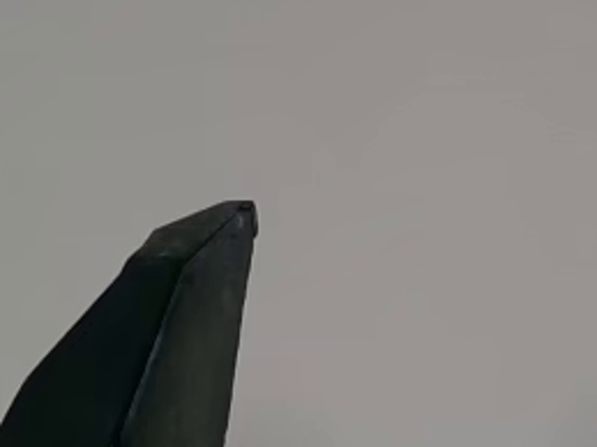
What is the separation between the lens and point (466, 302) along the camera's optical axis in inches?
8.97

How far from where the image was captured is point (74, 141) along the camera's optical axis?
0.307 meters

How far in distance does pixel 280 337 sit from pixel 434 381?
4.1 centimetres

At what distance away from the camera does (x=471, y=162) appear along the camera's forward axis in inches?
10.38

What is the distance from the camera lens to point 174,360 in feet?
0.306

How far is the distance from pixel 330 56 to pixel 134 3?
94 millimetres

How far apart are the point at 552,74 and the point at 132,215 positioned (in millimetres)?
139

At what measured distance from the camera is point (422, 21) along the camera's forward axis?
0.324 metres

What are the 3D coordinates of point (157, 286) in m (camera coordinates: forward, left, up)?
(0.097, 0.014, -0.006)

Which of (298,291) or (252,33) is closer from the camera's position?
(298,291)

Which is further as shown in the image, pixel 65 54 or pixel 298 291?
pixel 65 54

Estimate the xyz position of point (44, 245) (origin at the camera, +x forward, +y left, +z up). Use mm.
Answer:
(273, 71, -6)

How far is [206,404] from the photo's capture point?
10.3cm

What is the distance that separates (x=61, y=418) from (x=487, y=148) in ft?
0.668

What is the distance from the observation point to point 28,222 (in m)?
0.282

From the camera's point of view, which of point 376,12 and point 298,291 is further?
point 376,12

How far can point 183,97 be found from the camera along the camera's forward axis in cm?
31.4

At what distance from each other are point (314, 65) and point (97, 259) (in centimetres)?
10.1

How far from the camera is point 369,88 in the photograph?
300 millimetres

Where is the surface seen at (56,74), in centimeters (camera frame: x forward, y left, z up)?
(33.8, 8.6, 5.4)

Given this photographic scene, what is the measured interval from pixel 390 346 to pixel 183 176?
95mm
